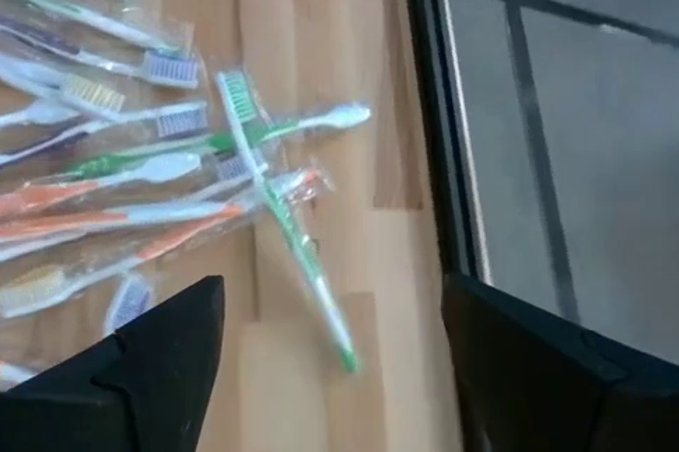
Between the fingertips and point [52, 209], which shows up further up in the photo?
Point [52, 209]
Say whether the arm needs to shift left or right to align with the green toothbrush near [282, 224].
Left
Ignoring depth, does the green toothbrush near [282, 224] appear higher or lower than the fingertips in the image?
Higher
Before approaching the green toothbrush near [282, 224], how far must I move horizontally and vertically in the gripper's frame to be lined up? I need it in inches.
Left 0.9 in, down 1.5 in
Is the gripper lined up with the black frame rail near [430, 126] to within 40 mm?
No
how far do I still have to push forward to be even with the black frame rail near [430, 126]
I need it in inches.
9.3 in
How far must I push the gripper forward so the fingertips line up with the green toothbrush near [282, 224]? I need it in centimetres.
15.0 cm
